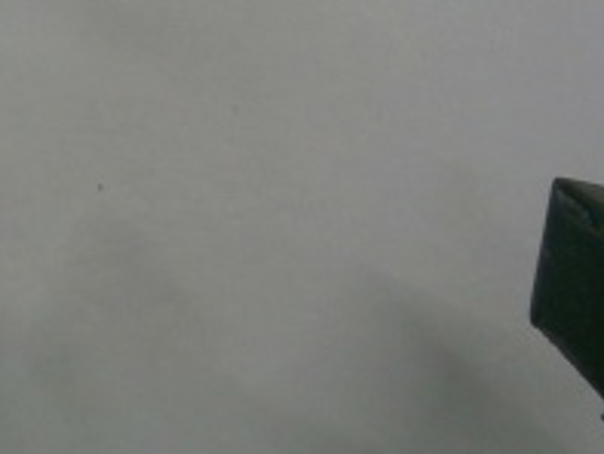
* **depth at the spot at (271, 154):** 13.7 cm
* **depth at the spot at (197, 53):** 14.3 cm
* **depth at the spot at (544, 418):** 12.8 cm
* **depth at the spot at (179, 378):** 11.6 cm
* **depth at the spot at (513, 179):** 14.7 cm
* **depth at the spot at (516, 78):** 15.9 cm
